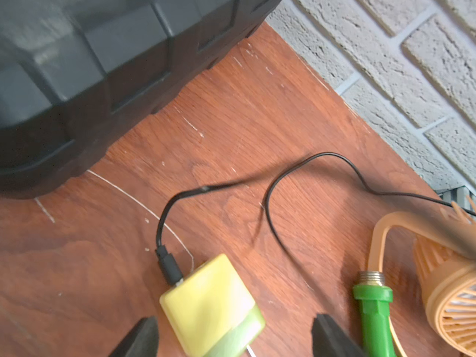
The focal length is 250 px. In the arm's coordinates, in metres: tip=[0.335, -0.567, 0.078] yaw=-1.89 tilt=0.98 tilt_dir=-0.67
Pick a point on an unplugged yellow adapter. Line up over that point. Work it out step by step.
Unplugged yellow adapter: pixel (210, 300)
Going straight down, the gripper lands at: (204, 315)
Error right in the picture ≈ 0.003 m
Error up in the picture ≈ 0.006 m
Picture right, in the arm's axes = (cos(yaw), sin(yaw)) = (cos(-1.89), sin(-1.89)) = (-0.314, -0.949)
Picture up, in the arm's axes = (-sin(yaw), cos(yaw)) = (0.949, -0.314)
Move = error right × picture right + error up × picture up = 0.003 × (-0.314, -0.949) + 0.006 × (0.949, -0.314) = (0.005, -0.005) m
Goal = tip + move = (0.335, -0.567) + (0.005, -0.005) = (0.340, -0.572) m
Length of the move = √(0.005² + (-0.005)²) = 0.007 m
Already lined up (within 0.02 m)? 0.007 < 0.02, so yes
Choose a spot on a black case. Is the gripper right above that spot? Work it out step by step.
Black case: pixel (39, 49)
Going straight down, the gripper lands at: (204, 315)
Error right in the picture ≈ -0.080 m
Error up in the picture ≈ 0.078 m
Picture right, in the arm's axes = (cos(yaw), sin(yaw)) = (cos(-1.89), sin(-1.89)) = (-0.314, -0.949)
Picture up, in the arm's axes = (-sin(yaw), cos(yaw)) = (0.949, -0.314)
Move = error right × picture right + error up × picture up = -0.080 × (-0.314, -0.949) + 0.078 × (0.949, -0.314) = (0.099, 0.051) m
Goal = tip + move = (0.335, -0.567) + (0.099, 0.051) = (0.434, -0.516) m
Length of the move = √(0.099² + 0.051²) = 0.111 m
Lined up (within 0.02 m)? 0.111 ≥ 0.02, so no
